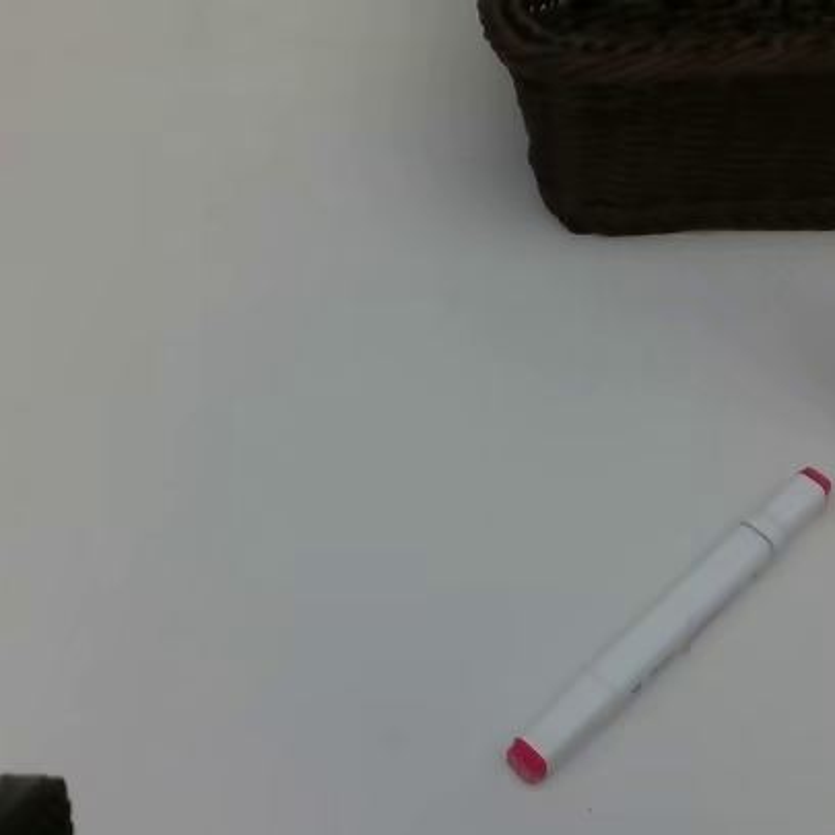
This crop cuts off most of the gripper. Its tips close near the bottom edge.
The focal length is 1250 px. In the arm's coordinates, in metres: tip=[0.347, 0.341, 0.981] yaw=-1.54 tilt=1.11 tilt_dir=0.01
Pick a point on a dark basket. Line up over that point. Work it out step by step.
Dark basket: pixel (755, 126)
Going straight down, the gripper lands: below the image
Error right in the image ≈ 0.117 m
Error up in the image ≈ 0.335 m
Image right, in the arm's axes = (cos(yaw), sin(yaw)) = (cos(-1.54), sin(-1.54)) = (0.031, -1.000)
Image up, in the arm's axes = (-sin(yaw), cos(yaw)) = (1.000, 0.031)
Move = error right × image right + error up × image up = 0.117 × (0.031, -1.000) + 0.335 × (1.000, 0.031) = (0.339, -0.107) m
New position = tip + move = (0.347, 0.341) + (0.339, -0.107) = (0.686, 0.234) m
Length of the move = √(0.339² + (-0.107)²) = 0.355 m
Already lined up (within 0.02 m)? 0.355 ≥ 0.02, so no
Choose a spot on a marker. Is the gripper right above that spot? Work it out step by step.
Marker: pixel (671, 625)
Going straight down, the gripper lands: below the image
Error right in the image ≈ 0.075 m
Error up in the image ≈ 0.162 m
Image right, in the arm's axes = (cos(yaw), sin(yaw)) = (cos(-1.54), sin(-1.54)) = (0.031, -1.000)
Image up, in the arm's axes = (-sin(yaw), cos(yaw)) = (1.000, 0.031)
Move = error right × image right + error up × image up = 0.075 × (0.031, -1.000) + 0.162 × (1.000, 0.031) = (0.164, -0.070) m
New position = tip + move = (0.347, 0.341) + (0.164, -0.070) = (0.511, 0.271) m
Length of the move = √(0.164² + (-0.070)²) = 0.178 m
Lined up (within 0.02 m)? 0.178 ≥ 0.02, so no
